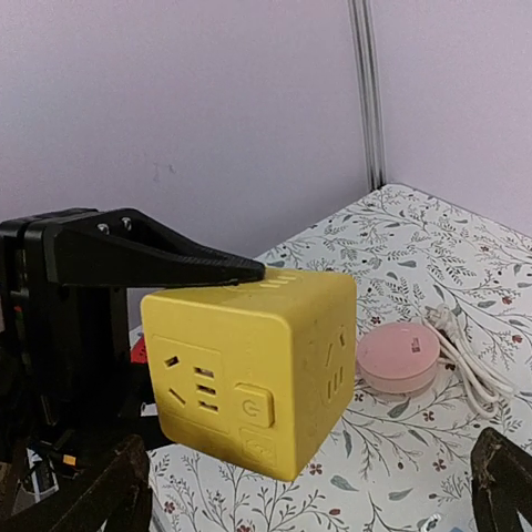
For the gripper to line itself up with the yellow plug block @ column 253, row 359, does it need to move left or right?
left

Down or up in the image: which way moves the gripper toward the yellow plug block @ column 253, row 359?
up

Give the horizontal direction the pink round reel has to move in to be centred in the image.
left

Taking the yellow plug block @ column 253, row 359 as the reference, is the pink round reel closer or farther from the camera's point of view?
farther

